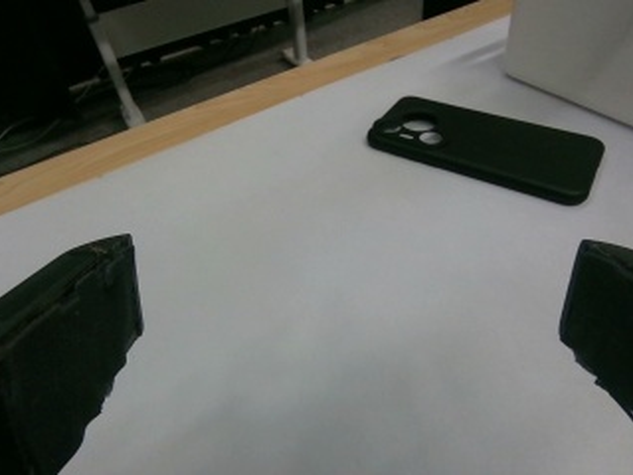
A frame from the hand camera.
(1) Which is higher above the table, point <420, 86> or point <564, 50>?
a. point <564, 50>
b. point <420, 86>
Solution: a
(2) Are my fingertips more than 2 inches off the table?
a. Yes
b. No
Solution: a
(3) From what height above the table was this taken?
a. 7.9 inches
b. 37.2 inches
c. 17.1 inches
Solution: a
